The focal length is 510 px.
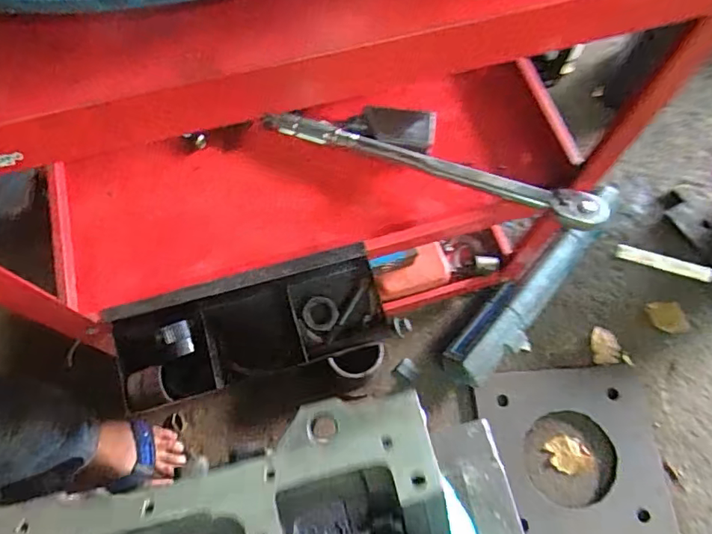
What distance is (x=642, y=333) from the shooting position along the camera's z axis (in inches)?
37.99

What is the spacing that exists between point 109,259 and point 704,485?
3.291 ft

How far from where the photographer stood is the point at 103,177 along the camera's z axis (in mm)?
649

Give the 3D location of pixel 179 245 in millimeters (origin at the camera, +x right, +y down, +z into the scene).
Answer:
(-225, -27, 642)

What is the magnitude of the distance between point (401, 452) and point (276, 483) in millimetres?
72

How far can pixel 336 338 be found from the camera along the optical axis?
0.598m

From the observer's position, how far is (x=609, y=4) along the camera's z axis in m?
0.337

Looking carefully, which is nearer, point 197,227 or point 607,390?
point 197,227

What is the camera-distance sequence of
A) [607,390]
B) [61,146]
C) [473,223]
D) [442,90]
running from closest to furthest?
[61,146]
[473,223]
[442,90]
[607,390]

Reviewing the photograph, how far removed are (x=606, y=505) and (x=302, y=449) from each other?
765mm

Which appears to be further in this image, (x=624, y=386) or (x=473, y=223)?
(x=624, y=386)

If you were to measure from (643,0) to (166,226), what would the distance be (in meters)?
0.548

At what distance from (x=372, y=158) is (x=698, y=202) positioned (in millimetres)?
790

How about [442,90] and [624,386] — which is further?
[624,386]

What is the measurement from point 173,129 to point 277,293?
0.319 meters

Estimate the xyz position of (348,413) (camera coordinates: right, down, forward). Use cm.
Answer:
(-0.4, 8.5, 29.3)

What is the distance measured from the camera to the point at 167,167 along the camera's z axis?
0.659 m

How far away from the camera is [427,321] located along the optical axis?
975 millimetres

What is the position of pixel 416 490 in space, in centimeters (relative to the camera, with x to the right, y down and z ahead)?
(3.3, 12.2, 27.6)

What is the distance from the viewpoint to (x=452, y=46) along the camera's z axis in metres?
0.327

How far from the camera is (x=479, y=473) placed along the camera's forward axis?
576 millimetres

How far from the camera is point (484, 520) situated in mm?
563

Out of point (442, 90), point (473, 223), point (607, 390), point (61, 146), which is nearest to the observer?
point (61, 146)
